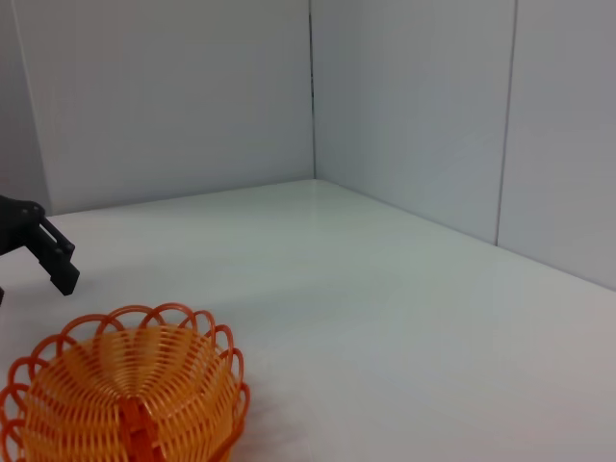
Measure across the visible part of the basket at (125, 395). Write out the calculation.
True span: about 12.8 cm
Edges: (8, 382), (244, 382)
Span in the image = 244 - 8 = 236 px
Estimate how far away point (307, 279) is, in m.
0.544
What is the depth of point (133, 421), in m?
0.334
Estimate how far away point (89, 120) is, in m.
0.765
